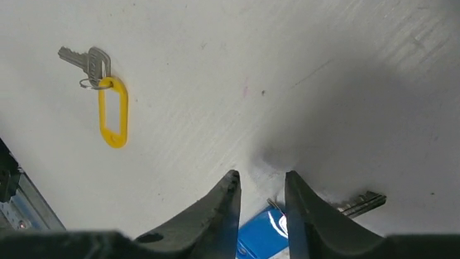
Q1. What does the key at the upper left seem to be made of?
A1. It seems to be made of metal.

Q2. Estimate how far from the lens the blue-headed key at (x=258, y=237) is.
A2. about 6.7 inches

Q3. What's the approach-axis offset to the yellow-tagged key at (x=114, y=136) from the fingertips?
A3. about 2.2 inches

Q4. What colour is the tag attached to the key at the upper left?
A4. Yellow

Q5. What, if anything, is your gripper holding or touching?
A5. Your fingers are around a key with a blue head or tag, though it isn't clear whether they are gripping it.

